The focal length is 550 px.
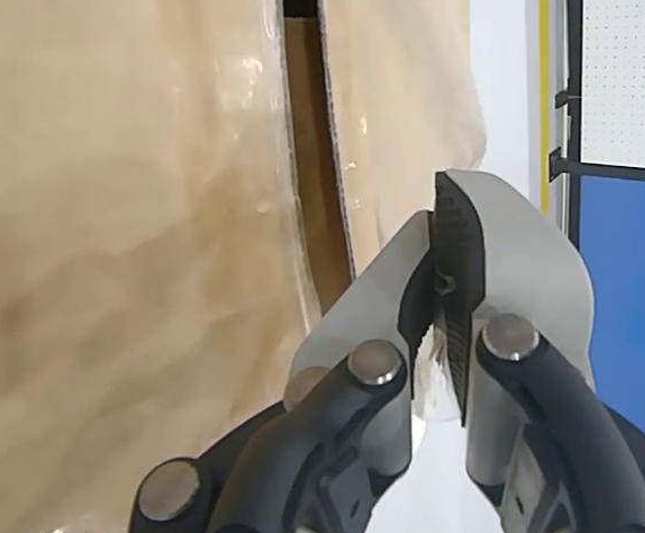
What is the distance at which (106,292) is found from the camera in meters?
0.138

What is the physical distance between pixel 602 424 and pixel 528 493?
1.6cm

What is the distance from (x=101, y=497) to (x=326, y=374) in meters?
0.079

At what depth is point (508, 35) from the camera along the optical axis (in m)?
1.827

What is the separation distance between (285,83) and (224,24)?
23 millimetres

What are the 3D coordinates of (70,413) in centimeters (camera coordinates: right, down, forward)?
(-5.3, 3.1, 13.8)

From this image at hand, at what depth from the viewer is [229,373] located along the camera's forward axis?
6.48 inches

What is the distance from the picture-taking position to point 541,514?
7.5cm

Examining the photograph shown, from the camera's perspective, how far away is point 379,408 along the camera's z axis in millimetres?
84

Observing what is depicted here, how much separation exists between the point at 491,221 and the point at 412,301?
0.021 metres

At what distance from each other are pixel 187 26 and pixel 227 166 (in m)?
0.036

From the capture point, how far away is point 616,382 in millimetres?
2648

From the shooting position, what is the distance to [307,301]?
181 mm

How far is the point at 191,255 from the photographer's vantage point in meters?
0.150

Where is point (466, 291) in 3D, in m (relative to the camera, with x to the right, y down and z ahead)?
(0.025, 0.005, 0.098)

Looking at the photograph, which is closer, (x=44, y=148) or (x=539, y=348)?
(x=539, y=348)

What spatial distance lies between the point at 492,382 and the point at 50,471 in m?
0.101

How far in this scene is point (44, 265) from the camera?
12.7 centimetres

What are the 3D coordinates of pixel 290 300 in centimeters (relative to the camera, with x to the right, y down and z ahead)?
(-1.0, 1.1, 17.6)
